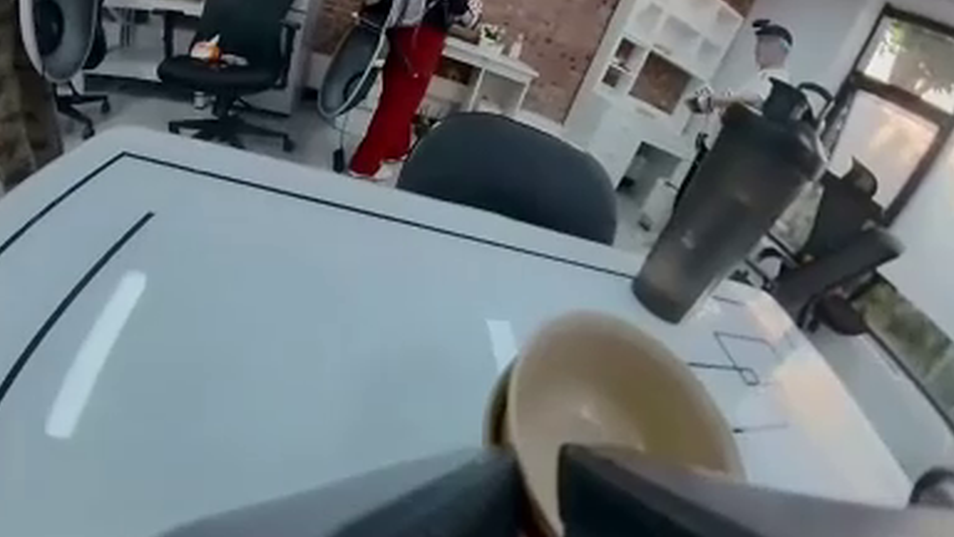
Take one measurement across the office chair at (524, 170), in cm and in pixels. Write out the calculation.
Actual span ~ 41.0 cm
Opposite edges: (416, 142), (615, 195)
Apparent span = sqrt((615 - 416)**2 + (195 - 142)**2) = 206 px
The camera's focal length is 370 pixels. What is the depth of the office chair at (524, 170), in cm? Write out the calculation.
Distance from the camera = focal length * actual span / apparent span = 370 * 41.0 / 206 = 73.6 cm
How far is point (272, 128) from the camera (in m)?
1.962
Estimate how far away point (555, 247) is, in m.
0.361
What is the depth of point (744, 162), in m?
0.258
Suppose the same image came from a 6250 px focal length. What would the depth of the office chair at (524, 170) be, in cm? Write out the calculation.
Distance from the camera = focal length * actual span / apparent span = 6250 * 41.0 / 206 = 1243.9 cm
